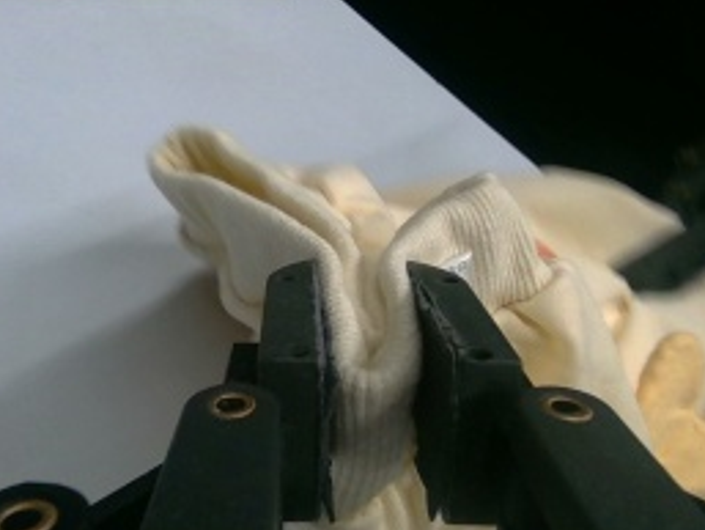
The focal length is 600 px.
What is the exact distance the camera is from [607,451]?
0.064 meters

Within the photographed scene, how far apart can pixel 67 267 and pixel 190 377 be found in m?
0.056

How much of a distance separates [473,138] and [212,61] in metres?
0.230

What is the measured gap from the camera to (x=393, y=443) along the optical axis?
0.091 m

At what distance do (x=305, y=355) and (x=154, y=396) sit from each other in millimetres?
119

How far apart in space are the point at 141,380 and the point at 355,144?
230 millimetres

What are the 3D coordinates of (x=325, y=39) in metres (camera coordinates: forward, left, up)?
(0.461, 0.022, 0.173)

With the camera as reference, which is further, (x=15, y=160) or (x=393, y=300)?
(x=15, y=160)

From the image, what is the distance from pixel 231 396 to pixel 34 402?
0.117 meters

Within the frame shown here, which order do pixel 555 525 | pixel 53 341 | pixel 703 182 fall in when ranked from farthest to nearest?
pixel 703 182 > pixel 53 341 > pixel 555 525

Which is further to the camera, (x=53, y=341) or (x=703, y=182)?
(x=703, y=182)

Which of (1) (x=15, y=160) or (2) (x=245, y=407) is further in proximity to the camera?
(1) (x=15, y=160)

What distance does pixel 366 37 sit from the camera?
515 mm

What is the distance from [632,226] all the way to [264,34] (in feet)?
0.923

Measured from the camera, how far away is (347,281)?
0.364ft

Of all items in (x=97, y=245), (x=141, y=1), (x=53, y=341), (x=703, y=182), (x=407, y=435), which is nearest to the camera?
(x=407, y=435)

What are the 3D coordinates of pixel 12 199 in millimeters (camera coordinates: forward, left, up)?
(201, 119, 23)

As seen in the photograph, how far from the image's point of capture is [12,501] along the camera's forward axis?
56 mm

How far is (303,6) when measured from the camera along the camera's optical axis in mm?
483

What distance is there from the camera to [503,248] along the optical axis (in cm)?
16.4

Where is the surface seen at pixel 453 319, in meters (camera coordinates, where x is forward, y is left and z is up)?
(0.088, -0.015, -0.008)

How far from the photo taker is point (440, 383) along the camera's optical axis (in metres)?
0.081

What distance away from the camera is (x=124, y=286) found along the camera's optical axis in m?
0.203
